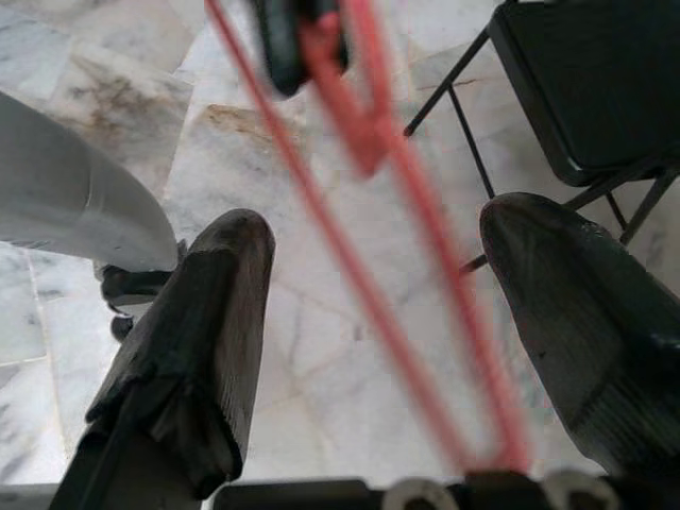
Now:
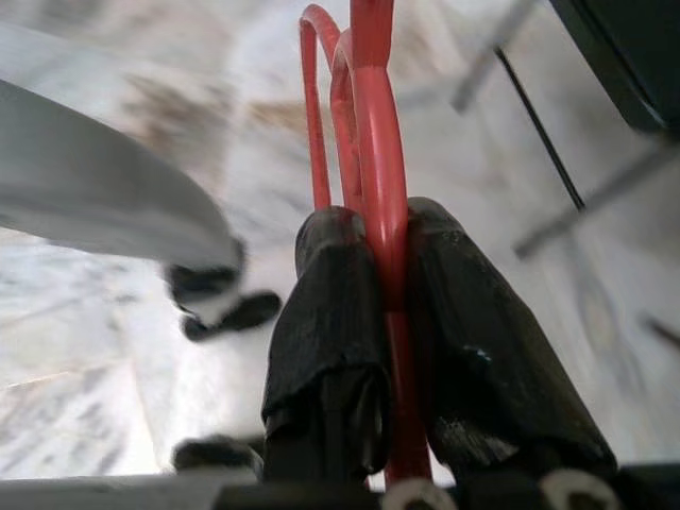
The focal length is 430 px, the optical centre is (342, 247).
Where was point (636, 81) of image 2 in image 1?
[562, 134]
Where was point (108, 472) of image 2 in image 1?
[11, 479]
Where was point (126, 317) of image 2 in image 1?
[49, 313]
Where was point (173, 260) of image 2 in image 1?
[106, 260]
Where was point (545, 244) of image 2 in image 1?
[476, 272]
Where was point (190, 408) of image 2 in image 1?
hidden
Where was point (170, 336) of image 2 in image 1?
[97, 336]
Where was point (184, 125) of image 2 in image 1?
[133, 119]
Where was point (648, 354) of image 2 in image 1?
hidden
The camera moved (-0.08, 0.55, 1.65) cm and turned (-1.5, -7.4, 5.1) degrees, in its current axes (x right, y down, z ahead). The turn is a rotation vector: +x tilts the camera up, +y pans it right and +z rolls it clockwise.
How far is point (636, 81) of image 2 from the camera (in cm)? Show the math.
Match in image 1: (562, 134)
Lens distortion: small
With the camera's turn undone = (562, 134) rotated by (1.5, 7.4, -5.1) degrees = (627, 89)
Disparity in x = 627 − 636 = -9 px, too small to triangulate
Estimated depth ≈ 57.9 cm
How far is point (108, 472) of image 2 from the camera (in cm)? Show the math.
Match in image 1: (11, 479)
Lens distortion: small
With the camera's turn undone = (11, 479) rotated by (1.5, 7.4, -5.1) degrees = (114, 470)
Disparity in x = 114 − 108 = 6 px, too small to triangulate
Estimated depth ≈ 72.8 cm
